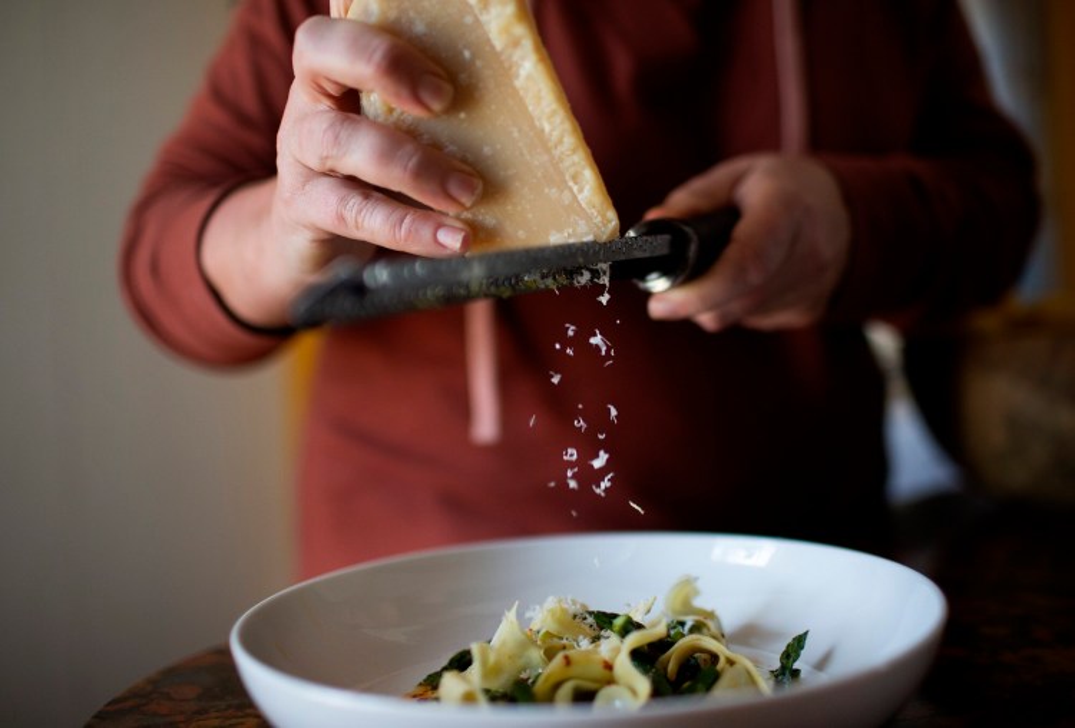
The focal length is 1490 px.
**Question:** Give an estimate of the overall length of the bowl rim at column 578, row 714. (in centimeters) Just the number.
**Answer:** 25.0

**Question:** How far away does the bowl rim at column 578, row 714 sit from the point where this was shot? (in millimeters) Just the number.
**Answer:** 492

